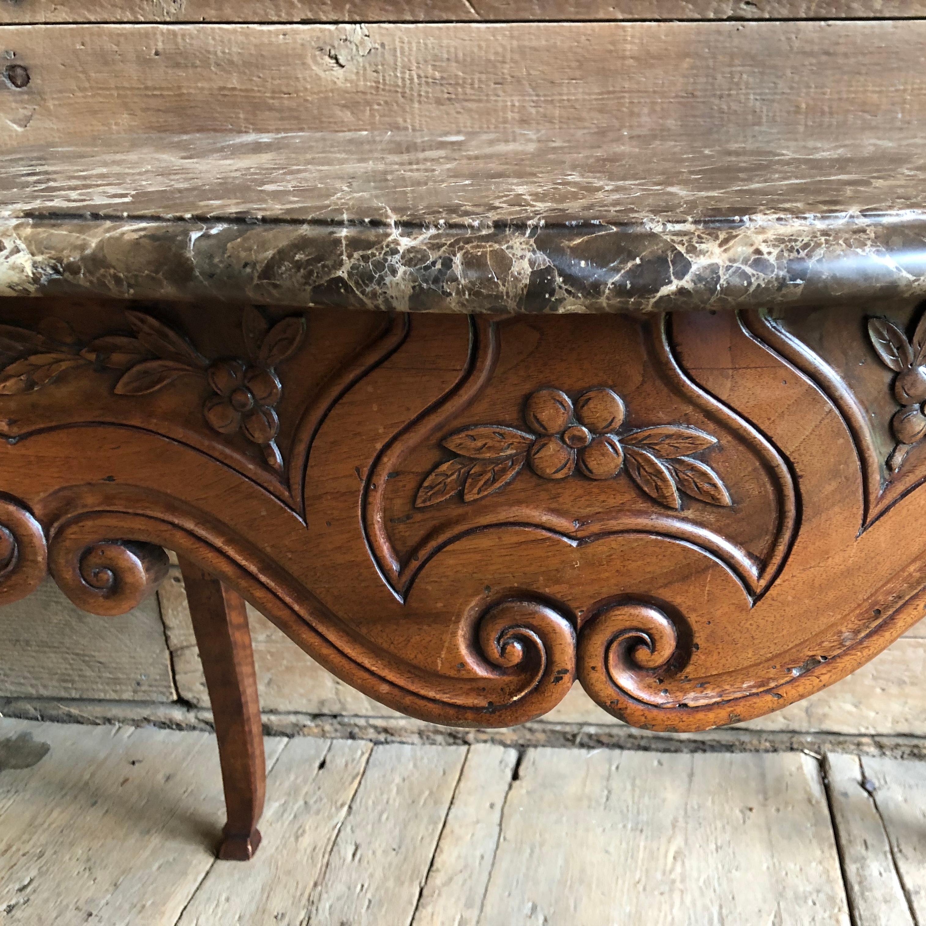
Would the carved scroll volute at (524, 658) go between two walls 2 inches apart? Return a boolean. False
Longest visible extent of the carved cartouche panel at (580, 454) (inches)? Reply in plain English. It measures roughly 11.0 inches.
